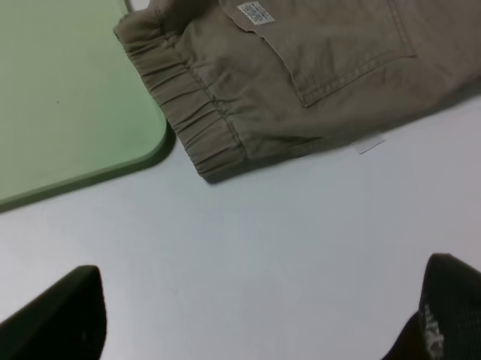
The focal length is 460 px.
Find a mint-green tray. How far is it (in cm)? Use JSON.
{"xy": [83, 123], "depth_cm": 39.3}
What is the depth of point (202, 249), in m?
0.348
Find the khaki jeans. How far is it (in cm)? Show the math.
Location: (258, 82)
Opposite edges: (149, 90), (456, 90)
Apparent size = 456 - 149 = 307 px
Real size ≈ 25.8 cm
Depth = focal length · real size / apparent size = 460 · 25.8 / 307 = 38.7 cm
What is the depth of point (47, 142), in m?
0.384
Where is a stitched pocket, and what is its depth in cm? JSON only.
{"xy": [329, 41], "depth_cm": 39.3}
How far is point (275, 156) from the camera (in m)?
0.382
